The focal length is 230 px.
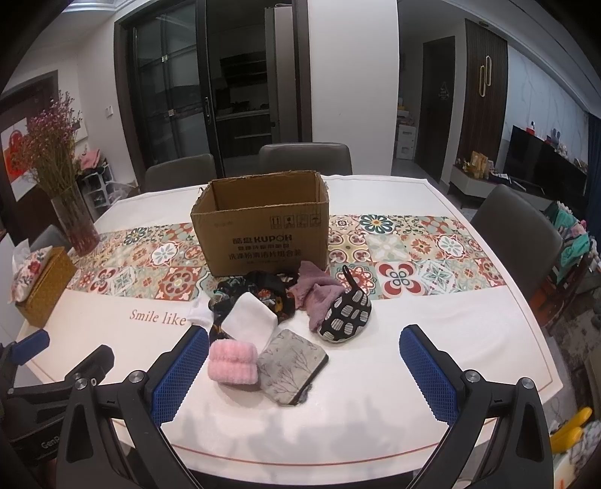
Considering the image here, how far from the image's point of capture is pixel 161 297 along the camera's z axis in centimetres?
41.5

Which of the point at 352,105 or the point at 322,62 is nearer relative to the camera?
the point at 322,62

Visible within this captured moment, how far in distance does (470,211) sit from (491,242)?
205.9cm

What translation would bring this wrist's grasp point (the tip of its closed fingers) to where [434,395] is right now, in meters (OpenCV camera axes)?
(0.049, 0.016, -0.062)

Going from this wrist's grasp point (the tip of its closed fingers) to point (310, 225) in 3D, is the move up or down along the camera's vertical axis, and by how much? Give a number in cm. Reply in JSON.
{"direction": "up", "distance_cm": 9.2}

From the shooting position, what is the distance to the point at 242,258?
420 millimetres

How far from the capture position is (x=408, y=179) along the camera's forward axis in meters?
0.829

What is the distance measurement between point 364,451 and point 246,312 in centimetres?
26.7

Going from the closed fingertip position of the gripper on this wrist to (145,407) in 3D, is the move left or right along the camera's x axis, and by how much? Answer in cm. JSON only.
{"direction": "left", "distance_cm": 5.1}

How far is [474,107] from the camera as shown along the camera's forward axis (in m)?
1.640

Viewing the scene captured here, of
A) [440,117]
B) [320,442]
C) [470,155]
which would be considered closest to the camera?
[320,442]

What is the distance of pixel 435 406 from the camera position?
0.213 feet

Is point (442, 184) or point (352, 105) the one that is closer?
point (352, 105)

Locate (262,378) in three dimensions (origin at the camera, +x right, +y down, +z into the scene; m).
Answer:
(-0.056, 0.160, 0.280)

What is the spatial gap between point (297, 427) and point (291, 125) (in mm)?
1815

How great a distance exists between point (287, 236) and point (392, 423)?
13.22 inches

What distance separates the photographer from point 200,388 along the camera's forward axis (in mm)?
282

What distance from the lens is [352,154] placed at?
1.535 metres

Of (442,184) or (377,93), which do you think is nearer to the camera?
(377,93)

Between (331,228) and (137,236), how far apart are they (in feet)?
1.985

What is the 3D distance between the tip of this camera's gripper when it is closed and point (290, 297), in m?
0.262

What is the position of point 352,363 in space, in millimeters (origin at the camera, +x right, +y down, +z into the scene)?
(71, 153, 313)

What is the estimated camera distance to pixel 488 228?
587mm

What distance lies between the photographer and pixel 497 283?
40.1 cm

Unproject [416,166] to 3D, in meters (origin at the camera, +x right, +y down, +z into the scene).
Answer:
(1.781, -1.464, 3.164)

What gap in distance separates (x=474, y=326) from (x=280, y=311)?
357mm

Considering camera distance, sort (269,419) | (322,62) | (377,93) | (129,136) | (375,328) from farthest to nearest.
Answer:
1. (129,136)
2. (377,93)
3. (322,62)
4. (375,328)
5. (269,419)
